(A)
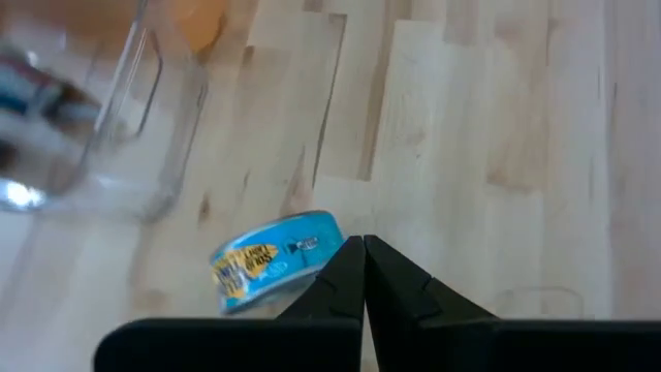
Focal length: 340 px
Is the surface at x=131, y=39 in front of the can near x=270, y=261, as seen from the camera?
No
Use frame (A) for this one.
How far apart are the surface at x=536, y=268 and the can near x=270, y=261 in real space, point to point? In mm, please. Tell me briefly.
About 192 millimetres, straight-line.
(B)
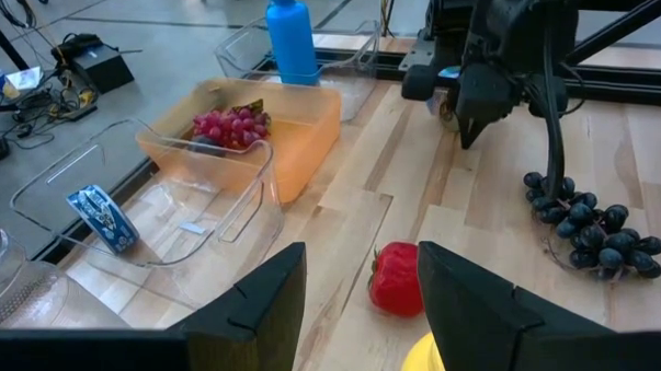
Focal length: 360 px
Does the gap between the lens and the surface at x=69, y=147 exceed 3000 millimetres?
No
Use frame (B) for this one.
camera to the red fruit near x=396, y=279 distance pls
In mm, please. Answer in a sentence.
It's about 304 millimetres away.
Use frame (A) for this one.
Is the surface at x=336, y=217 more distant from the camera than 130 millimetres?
Yes
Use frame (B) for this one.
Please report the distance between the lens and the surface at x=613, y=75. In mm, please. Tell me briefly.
Roughly 548 millimetres from the viewpoint.
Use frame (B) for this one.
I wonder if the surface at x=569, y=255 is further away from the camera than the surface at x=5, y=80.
No
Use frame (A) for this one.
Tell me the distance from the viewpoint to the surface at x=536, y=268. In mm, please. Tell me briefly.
Estimated at 239 millimetres.
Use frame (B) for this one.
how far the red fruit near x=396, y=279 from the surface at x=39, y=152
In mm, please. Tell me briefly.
Approximately 2793 millimetres.
